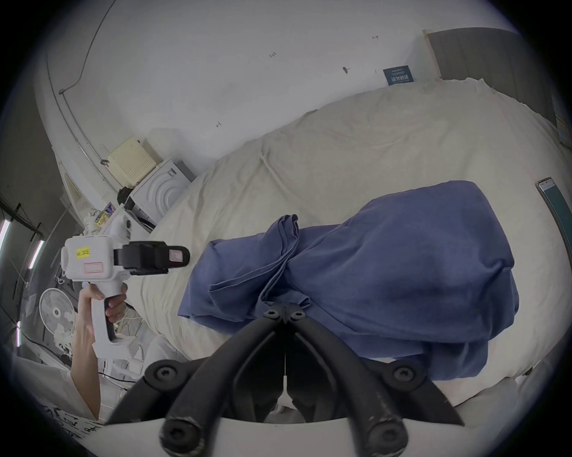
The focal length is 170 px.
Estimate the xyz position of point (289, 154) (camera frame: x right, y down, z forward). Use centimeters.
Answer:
(1.2, -21.5, 47.3)

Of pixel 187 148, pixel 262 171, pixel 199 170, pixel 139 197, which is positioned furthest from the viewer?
pixel 199 170

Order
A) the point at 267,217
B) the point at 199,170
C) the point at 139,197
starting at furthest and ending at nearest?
the point at 199,170 → the point at 139,197 → the point at 267,217

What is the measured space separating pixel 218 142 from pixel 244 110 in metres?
0.38

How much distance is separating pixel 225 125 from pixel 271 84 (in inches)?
18.97

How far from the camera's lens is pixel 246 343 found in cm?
6.2

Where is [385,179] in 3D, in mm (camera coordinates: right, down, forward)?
(152, -74, 228)

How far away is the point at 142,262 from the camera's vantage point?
0.18 m

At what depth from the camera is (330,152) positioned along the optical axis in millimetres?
366

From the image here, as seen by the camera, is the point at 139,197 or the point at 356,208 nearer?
the point at 356,208

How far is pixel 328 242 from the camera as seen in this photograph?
17.4cm

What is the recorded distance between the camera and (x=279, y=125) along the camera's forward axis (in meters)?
1.05

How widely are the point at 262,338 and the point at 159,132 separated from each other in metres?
1.94

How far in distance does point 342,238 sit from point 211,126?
1422mm

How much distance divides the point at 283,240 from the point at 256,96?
1149 millimetres

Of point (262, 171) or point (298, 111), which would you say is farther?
point (298, 111)

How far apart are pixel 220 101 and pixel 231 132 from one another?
26.9cm

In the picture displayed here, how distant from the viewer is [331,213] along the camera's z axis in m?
0.25

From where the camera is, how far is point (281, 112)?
972mm

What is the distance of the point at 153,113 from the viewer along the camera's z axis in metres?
1.04

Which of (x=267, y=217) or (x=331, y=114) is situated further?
(x=331, y=114)

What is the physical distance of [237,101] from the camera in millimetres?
952

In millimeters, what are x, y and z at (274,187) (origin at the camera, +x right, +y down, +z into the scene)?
(-27, -94, 388)
